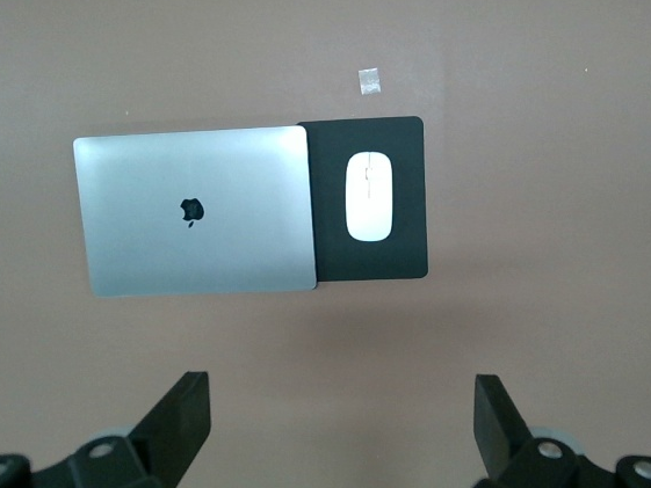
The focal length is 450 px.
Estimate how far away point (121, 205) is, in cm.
57.4
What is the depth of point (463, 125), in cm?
55.8
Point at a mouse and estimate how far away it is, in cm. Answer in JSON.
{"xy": [369, 175], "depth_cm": 56.8}
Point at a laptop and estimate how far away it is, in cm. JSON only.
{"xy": [201, 210], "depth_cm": 57.0}
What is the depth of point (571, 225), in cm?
56.8
